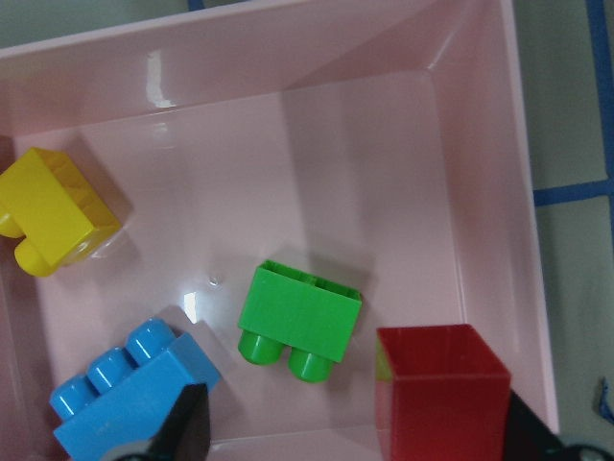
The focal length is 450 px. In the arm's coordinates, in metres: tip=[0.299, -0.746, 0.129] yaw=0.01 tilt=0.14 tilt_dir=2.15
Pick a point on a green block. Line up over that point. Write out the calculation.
Green block: at (298, 317)
Where the gripper would land: (343, 332)
Error right in the picture ≈ -0.026 m
Error up in the picture ≈ 0.009 m
Picture right, in the arm's axes = (cos(yaw), sin(yaw)) = (cos(0.01), sin(0.01)) = (1.000, 0.010)
Picture up, in the arm's axes = (-sin(yaw), cos(yaw)) = (-0.010, 1.000)
Move = error right × picture right + error up × picture up = -0.026 × (1.000, 0.010) + 0.009 × (-0.010, 1.000) = (-0.026, 0.009) m
Target = tip + move = (0.299, -0.746) + (-0.026, 0.009) = (0.273, -0.737) m
Length of the move = √((-0.026)² + 0.009²) = 0.028 m
Lined up before the move (within 0.02 m)? 0.028 ≥ 0.02, so no
